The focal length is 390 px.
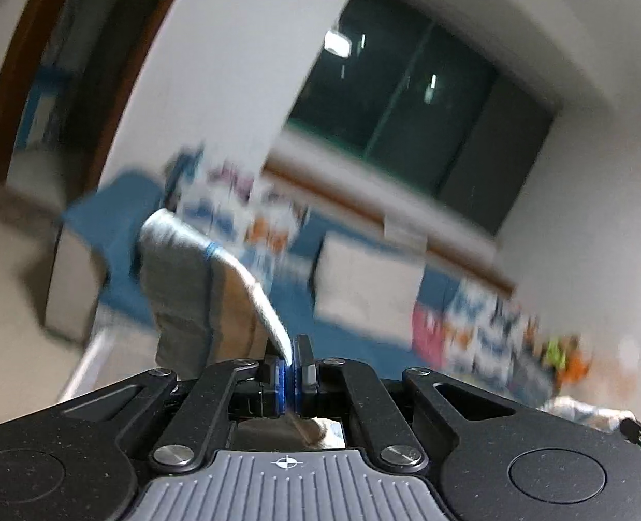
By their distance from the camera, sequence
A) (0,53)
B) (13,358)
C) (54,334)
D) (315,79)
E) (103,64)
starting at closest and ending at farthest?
(13,358)
(54,334)
(0,53)
(315,79)
(103,64)

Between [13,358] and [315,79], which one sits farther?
[315,79]

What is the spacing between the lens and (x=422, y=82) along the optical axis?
2.577 metres

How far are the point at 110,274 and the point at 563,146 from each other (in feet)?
10.590

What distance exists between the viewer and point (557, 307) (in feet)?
7.497

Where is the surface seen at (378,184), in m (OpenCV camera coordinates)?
(0.401, -0.514, 2.603)

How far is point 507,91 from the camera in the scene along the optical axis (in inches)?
105.29

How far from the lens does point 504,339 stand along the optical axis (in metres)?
2.162

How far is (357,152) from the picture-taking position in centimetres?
270.6

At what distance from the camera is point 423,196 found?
2925mm

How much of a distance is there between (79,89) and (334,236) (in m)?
2.804

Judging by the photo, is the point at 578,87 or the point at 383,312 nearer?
the point at 383,312

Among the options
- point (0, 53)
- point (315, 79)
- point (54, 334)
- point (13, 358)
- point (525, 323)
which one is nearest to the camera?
point (13, 358)

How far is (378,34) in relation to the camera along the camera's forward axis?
7.823ft

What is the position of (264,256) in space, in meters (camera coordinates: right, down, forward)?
(-0.258, -0.018, 1.780)

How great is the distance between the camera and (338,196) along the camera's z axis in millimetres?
2223

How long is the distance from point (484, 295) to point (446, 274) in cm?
28.8

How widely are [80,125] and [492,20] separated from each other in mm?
3516

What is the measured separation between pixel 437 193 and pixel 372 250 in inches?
47.77

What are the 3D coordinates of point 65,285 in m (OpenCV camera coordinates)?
(-0.868, 0.090, 1.122)

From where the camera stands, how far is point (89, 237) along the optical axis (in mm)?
1066

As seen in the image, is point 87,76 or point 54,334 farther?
point 87,76

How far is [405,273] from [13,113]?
2.502m
